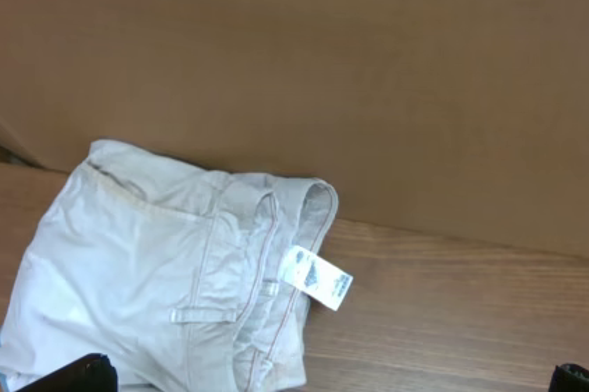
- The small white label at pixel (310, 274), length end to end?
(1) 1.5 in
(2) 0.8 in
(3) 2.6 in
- 3
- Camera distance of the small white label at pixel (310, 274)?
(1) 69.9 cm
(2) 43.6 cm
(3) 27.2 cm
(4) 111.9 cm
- 2
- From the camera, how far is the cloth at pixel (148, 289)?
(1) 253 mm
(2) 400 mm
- 2
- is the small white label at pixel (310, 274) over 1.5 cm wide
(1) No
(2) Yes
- 2
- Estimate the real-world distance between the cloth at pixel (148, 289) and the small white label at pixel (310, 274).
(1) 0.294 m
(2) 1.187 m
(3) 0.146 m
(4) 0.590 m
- 3
